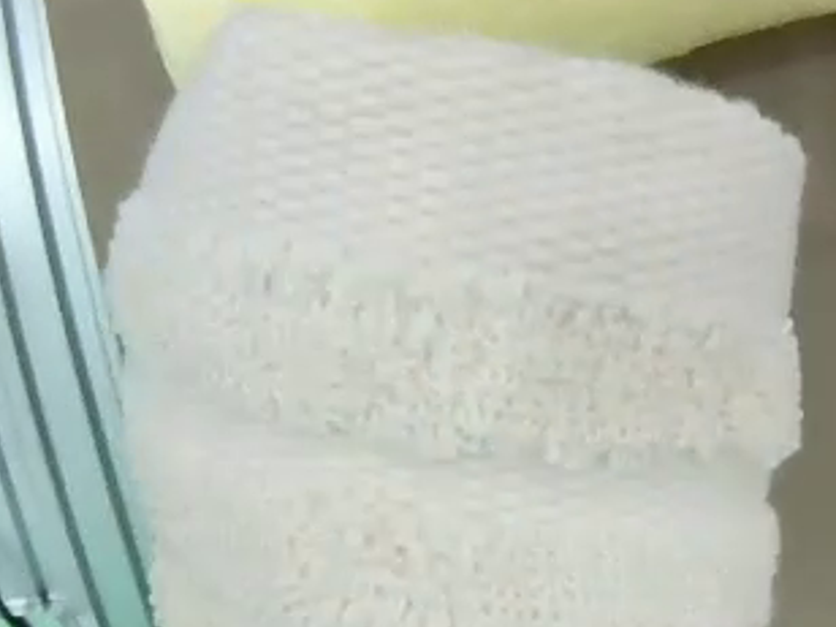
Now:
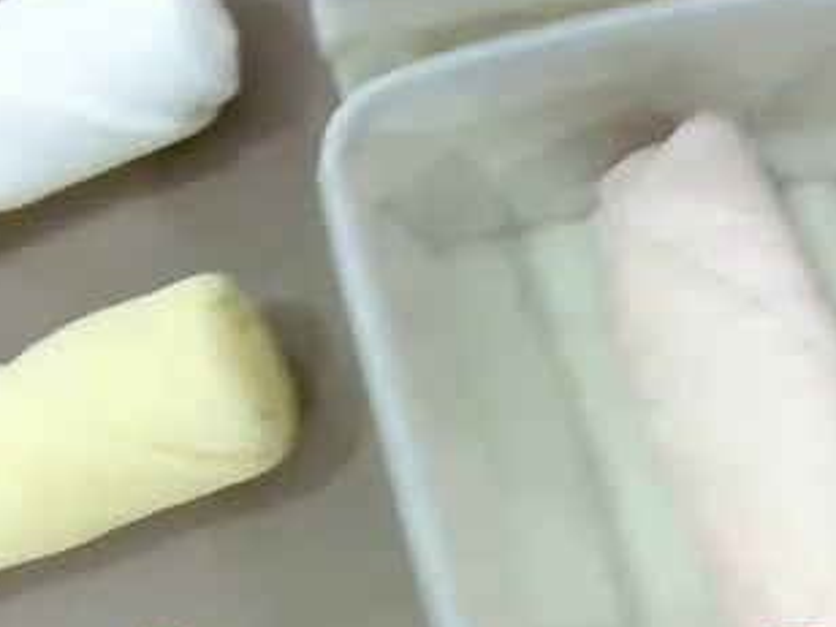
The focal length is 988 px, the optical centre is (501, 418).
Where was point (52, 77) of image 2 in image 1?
out of view
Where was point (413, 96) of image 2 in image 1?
out of view
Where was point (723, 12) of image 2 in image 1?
out of view
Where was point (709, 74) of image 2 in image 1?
out of view
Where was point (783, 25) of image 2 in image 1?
out of view
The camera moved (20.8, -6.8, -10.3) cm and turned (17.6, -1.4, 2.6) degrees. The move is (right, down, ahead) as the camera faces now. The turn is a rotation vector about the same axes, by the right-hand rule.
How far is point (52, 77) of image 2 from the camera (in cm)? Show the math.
Same point in image 1: out of view, so can't triangulate
Depth ~ 34.4 cm
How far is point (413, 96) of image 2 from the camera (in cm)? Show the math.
Same point in image 1: out of view, so can't triangulate
Depth ~ 29.9 cm
